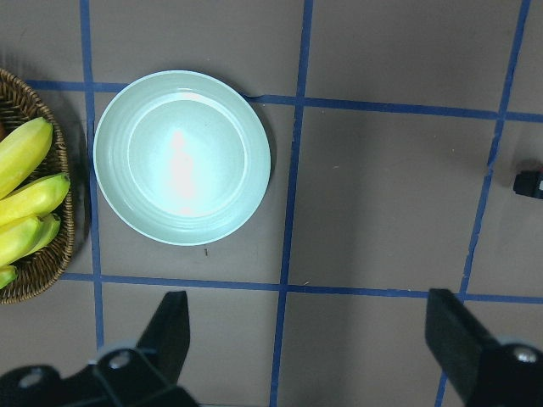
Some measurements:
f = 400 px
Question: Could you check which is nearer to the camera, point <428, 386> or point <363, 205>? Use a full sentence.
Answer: Of point <428, 386> and point <363, 205>, the camera is closer to point <363, 205>.

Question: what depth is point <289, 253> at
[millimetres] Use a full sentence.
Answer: The camera is separated from point <289, 253> by 503 mm.

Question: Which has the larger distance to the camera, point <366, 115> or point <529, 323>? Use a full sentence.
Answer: Of point <366, 115> and point <529, 323>, the one farther from the camera is point <529, 323>.

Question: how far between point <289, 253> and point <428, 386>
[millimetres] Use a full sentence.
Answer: Point <289, 253> and point <428, 386> sit about 288 mm from each other.

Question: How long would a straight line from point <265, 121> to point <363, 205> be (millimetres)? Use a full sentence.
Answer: The 3D distance between point <265, 121> and point <363, 205> comes to 157 mm.

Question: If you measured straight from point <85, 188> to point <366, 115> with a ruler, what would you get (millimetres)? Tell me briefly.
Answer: Straight-line distance, point <85, 188> to point <366, 115>: 345 mm.

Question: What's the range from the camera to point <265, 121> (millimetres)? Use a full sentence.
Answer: Measured from the camera, point <265, 121> is 460 mm away.

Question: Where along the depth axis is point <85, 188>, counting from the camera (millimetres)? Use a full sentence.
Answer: Point <85, 188> appears at a camera distance of 474 mm.

